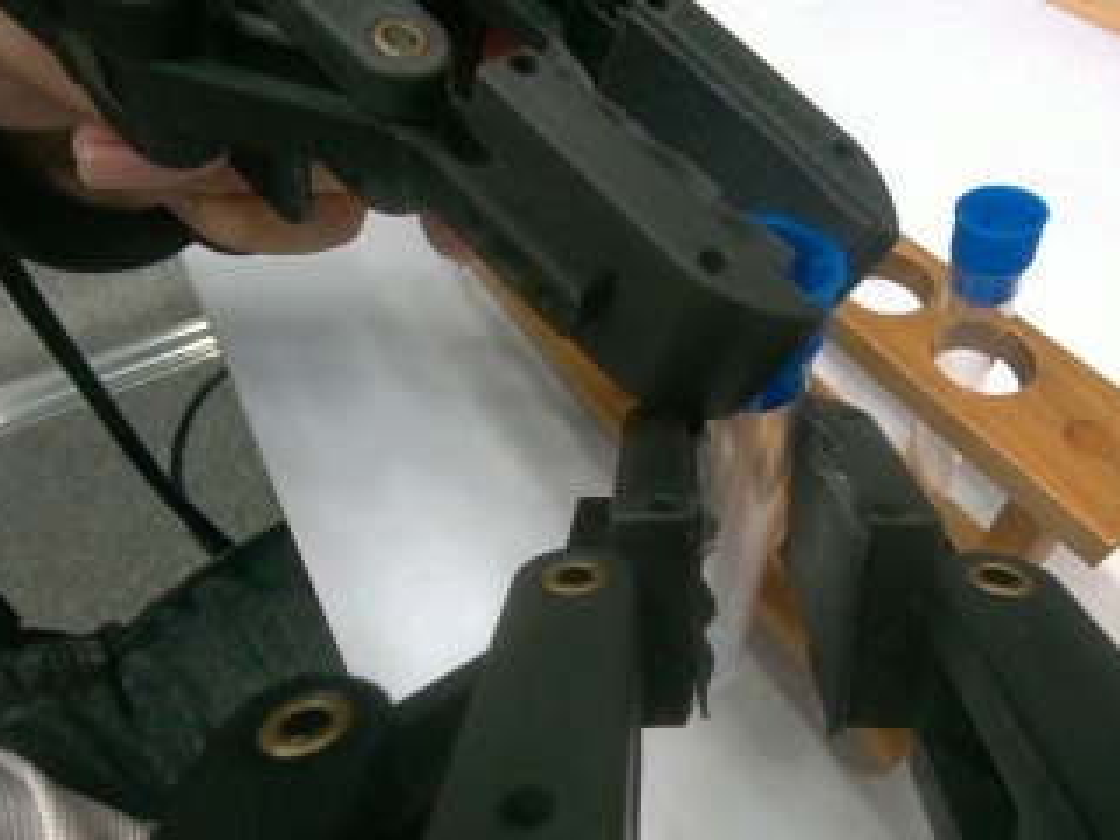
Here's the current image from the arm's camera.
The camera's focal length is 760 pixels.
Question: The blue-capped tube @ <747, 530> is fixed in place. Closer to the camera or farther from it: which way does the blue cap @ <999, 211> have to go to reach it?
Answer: Closer

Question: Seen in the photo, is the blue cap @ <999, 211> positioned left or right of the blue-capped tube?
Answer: Right

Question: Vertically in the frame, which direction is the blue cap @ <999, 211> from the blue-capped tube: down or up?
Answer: Up

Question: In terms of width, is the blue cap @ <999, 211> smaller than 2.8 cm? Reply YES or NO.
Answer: YES

